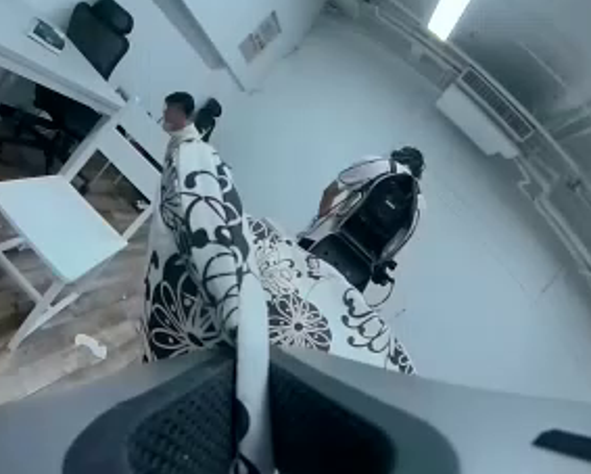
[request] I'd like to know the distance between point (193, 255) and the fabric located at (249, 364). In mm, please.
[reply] 43 mm
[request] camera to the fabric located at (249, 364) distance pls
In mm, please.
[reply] 100 mm
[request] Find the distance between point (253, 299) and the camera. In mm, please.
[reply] 110 mm
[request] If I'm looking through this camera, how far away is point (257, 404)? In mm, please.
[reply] 98 mm
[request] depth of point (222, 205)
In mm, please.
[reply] 119 mm
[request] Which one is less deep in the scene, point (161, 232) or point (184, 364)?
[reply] point (184, 364)
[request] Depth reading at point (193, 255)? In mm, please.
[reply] 111 mm
